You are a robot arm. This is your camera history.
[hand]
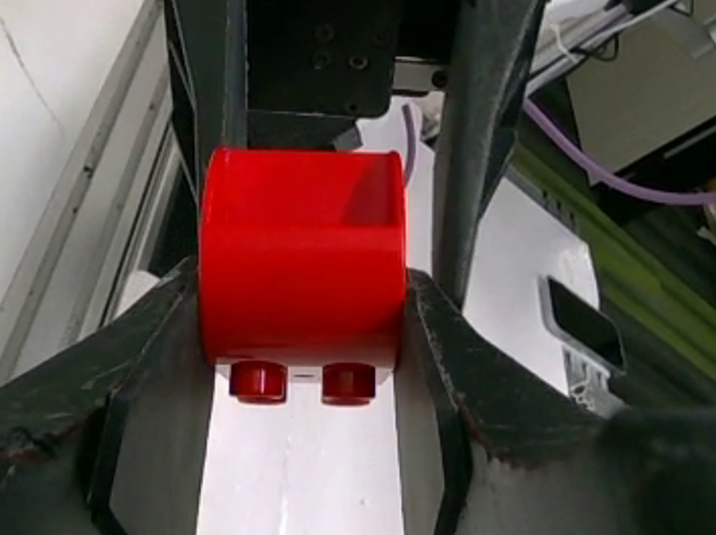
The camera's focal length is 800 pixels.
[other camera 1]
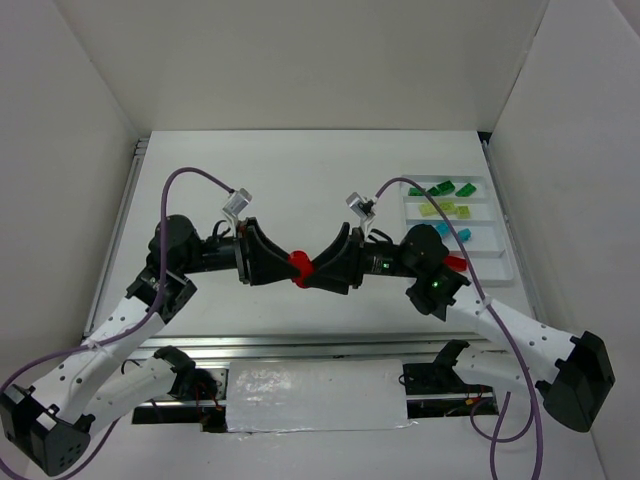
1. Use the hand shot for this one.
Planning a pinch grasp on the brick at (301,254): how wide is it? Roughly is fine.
About 0.03 m, judging by the image.
